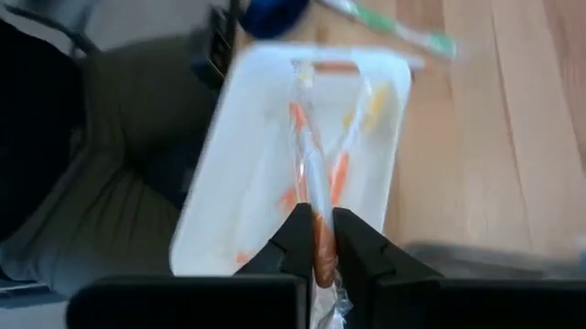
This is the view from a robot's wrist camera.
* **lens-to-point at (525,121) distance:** 25.5 cm
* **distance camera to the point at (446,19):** 30.2 cm
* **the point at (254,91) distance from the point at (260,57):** 3.2 cm
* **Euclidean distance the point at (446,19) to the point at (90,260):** 64.6 cm
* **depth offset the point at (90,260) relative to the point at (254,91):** 25.1 cm
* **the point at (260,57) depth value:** 25.4 cm
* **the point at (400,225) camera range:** 25.3 cm
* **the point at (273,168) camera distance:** 28.8 cm
